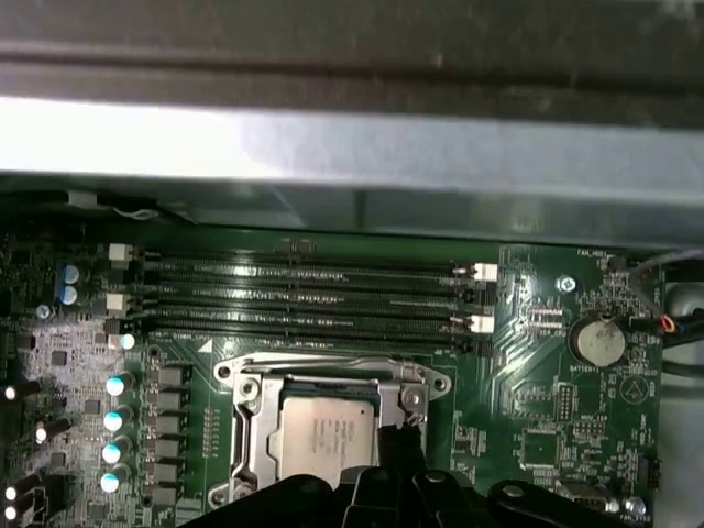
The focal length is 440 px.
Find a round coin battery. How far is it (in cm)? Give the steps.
Position in the image: (598, 341)
Opposite edges: (570, 329), (625, 349)
Span in pixels = sqrt((625 - 570)**2 + (349 - 329)**2) = 59 px
Actual span ~ 2.3 cm
Distance from the camera = focal length * actual span / span in pixels = 440 * 2.3 / 59 = 17.2 cm
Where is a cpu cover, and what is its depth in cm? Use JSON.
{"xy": [253, 422], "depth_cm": 18.5}
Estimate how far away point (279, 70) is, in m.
0.041
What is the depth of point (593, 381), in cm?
18.8
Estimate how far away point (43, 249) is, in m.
0.193
